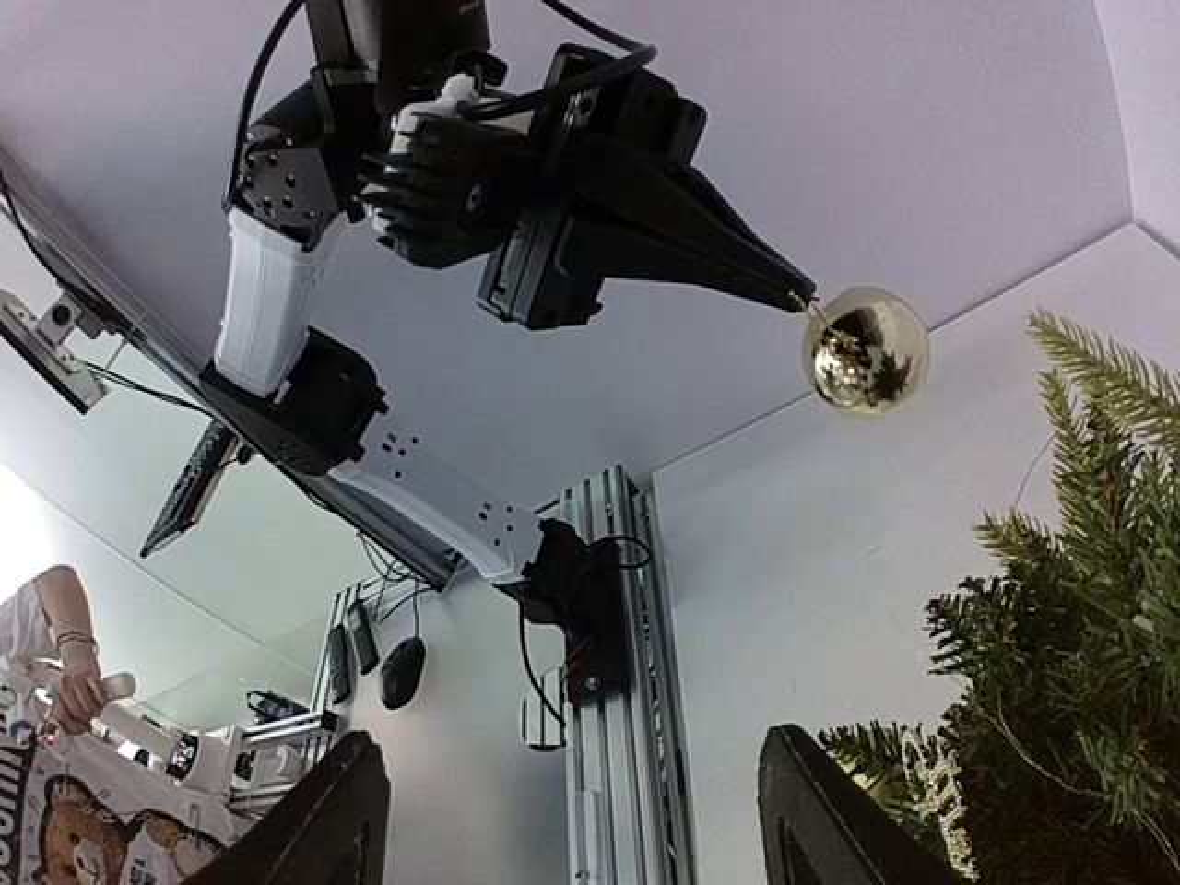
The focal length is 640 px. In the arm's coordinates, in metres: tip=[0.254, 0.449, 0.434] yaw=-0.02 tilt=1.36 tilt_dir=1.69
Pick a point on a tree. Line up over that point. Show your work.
Tree: pixel (1046, 646)
Going straight down, the gripper lands: below the picture
Gap right in the picture ≈ 0.096 m
Gap up in the picture ≈ 0.035 m
Picture right, in the arm's axes = (cos(yaw), sin(yaw)) = (cos(-0.02), sin(-0.02)) = (1.000, -0.020)
Picture up, in the arm's axes = (-sin(yaw), cos(yaw)) = (0.020, 1.000)
Move = gap right × picture right + gap up × picture up = 0.096 × (1.000, -0.020) + 0.035 × (0.020, 1.000) = (0.097, 0.033) m
Target = tip + move = (0.254, 0.449) + (0.097, 0.033) = (0.351, 0.482) m
Length of the move = √(0.097² + 0.033²) = 0.102 m
Lined up to begin with (within 0.02 m)? 0.102 ≥ 0.02, so no
